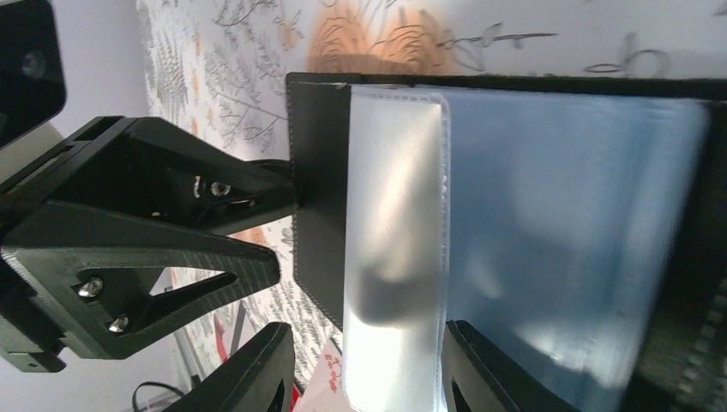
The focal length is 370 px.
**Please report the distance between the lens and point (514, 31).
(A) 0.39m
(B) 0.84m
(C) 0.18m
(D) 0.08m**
D

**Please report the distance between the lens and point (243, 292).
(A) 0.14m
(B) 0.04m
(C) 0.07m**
A

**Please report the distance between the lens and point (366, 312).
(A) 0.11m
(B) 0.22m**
A

